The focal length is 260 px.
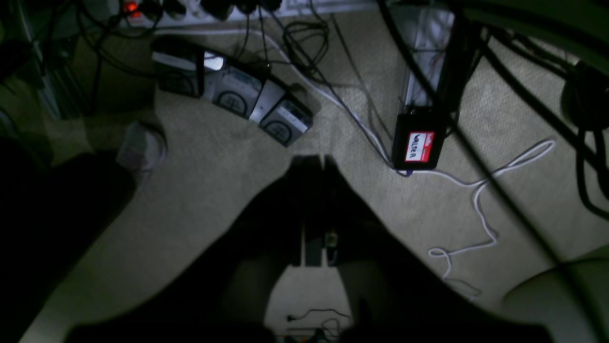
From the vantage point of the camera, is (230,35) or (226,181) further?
(226,181)

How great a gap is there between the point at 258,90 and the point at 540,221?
781 mm

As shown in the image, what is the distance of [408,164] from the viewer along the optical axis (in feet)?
1.883

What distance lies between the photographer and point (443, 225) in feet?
2.361

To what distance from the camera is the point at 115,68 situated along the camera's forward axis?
0.547 m

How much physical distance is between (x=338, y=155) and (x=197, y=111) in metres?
0.342

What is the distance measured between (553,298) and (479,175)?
46.6cm

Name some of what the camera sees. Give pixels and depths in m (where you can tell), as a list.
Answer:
- red label (419, 146): 0.543 m
- white cable (476, 201)

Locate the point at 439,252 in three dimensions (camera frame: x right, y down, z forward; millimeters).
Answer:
(393, 235, 778)

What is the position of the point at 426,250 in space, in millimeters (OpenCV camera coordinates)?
(357, 233, 791)

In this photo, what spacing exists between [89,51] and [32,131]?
0.336 metres

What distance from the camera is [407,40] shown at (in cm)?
44.7

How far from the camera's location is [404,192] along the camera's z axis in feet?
2.206

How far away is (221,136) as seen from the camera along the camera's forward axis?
60.8 centimetres

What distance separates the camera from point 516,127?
542 mm

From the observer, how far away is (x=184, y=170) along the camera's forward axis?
0.675 meters
